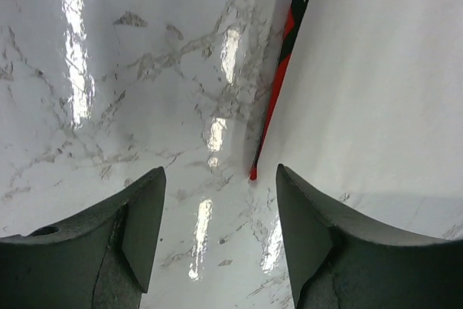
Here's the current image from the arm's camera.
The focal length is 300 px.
Q: Is the cream cloth at (379,82) sitting left or right of the fingertips?
A: right
Q: How far from the camera would you say the cream cloth at (379,82) is?
A: around 18 centimeters
